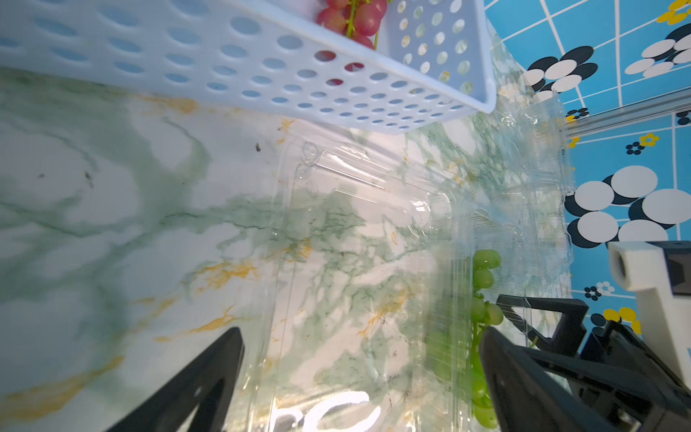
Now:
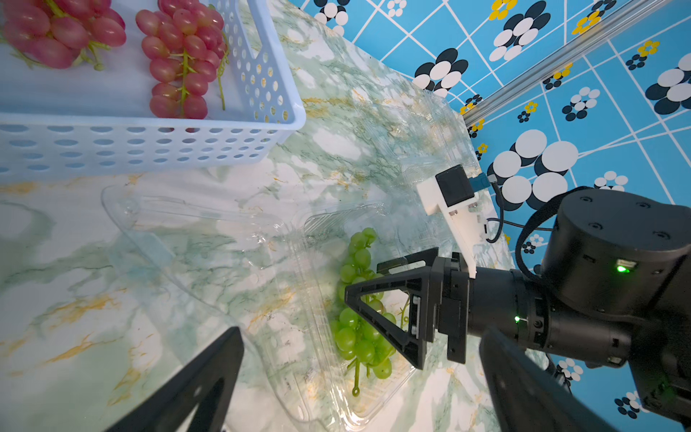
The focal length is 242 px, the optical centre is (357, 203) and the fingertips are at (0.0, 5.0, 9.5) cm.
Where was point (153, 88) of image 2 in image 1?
[320, 12]
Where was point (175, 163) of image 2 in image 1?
[334, 117]
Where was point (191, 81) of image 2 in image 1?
[364, 15]
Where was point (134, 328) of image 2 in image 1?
[271, 308]
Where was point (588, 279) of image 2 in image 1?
out of view
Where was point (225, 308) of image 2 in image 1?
[349, 302]
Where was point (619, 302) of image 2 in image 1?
out of view
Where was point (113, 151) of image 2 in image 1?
[301, 88]
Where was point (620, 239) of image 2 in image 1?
out of view
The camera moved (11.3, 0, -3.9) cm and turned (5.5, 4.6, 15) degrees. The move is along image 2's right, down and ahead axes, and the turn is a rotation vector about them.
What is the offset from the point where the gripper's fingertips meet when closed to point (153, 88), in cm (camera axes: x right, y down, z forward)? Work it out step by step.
Match in image 1: (320, 12)
Lens distortion: small
With the camera's turn undone = (320, 12) rotated by (-5.5, -4.6, -15) degrees = (260, 61)
Parallax in x = 260 − 153 = 107 px
Pixels from centre = 260 − 357 = -97 px
Depth = (focal length × move right − pixels from centre × move ahead) ÷ parallax = (242 × 11.3 − (-97) × (-3.9)) ÷ 107 = (2734.6 − 378.3) ÷ 107 = 2356.3 ÷ 107 = 22.0 cm
Right of the camera ≈ -18.6 cm
Down from the camera ≈ -9.8 cm
From the fingertips = (right, down, depth) − fingertips = (-18.6, -9.8, 22.0) − (0.0, 5.0, 9.5) = (-18.6, -14.8, 12.5) cm
If I closed now, would that point be between the fingertips? no
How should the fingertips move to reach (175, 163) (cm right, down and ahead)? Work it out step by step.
Match in image 1: (334, 117)
Lens distortion: small
With the camera's turn undone = (334, 117) rotated by (-5.5, -4.6, -15) degrees = (297, 152)
Parallax in x = 297 − 175 = 122 px
Pixels from centre = 297 − 357 = -60 px
Depth = (focal length × move right − pixels from centre × move ahead) ÷ parallax = (242 × 11.3 − (-60) × (-3.9)) ÷ 122 = (2734.6 − 234) ÷ 122 = 2500.6 ÷ 122 = 20.5 cm
Right of the camera ≈ -15.5 cm
Down from the camera ≈ -3.2 cm
From the fingertips = (right, down, depth) − fingertips = (-15.5, -3.2, 20.5) − (0.0, 5.0, 9.5) = (-15.5, -8.2, 11.0) cm
If I closed now, would that point be between the fingertips? no
